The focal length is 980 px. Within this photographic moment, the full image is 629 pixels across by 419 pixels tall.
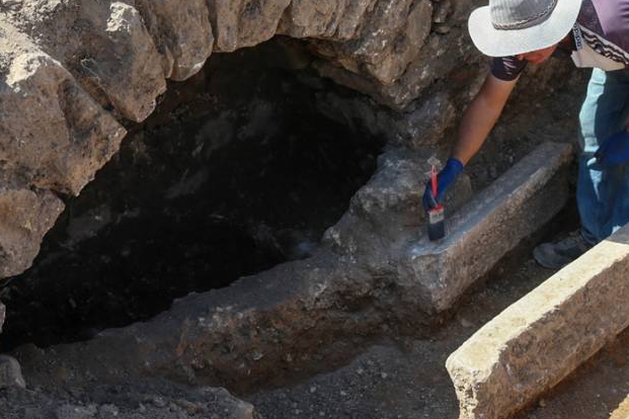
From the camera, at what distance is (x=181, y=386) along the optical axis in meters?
3.81

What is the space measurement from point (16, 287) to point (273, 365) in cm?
117

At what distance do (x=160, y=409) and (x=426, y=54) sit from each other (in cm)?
194

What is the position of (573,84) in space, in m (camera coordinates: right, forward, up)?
(1.28, 4.91, 0.62)

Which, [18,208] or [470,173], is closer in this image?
[18,208]

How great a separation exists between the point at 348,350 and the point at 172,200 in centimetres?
118

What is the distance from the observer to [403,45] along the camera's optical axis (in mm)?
4141

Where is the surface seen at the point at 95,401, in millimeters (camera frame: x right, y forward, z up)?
(-773, 3428, -678)

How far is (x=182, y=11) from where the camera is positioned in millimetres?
3490

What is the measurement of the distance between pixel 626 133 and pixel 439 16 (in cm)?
92

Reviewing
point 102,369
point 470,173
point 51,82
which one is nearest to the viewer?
point 51,82

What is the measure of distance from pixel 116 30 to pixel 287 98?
1.73 m

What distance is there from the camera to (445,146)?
4.47m

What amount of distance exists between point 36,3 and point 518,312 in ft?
6.61

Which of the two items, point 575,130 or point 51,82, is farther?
point 575,130

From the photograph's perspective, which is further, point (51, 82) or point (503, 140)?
point (503, 140)

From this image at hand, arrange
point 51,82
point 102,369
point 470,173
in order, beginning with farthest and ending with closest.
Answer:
point 470,173 → point 102,369 → point 51,82

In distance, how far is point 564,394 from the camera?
3.83 m

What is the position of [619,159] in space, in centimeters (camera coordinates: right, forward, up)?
(124, 405, 20)

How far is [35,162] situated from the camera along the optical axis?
125 inches

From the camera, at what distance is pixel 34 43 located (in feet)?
10.5

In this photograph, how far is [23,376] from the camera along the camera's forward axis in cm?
342

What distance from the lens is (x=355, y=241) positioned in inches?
165
